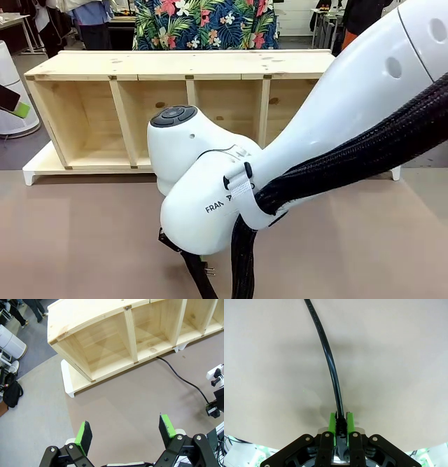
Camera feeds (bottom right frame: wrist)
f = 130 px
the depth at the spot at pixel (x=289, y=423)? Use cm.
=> About 19.6 centimetres.
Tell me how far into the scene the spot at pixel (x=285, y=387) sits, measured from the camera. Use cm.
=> About 17.7 centimetres.
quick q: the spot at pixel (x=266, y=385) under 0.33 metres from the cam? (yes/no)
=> Yes.
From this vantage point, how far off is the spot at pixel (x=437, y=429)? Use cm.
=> About 19.4 centimetres.
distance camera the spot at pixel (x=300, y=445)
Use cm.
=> About 9.0 centimetres.
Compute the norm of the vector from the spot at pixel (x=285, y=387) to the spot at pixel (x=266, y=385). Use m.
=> About 0.034 metres.
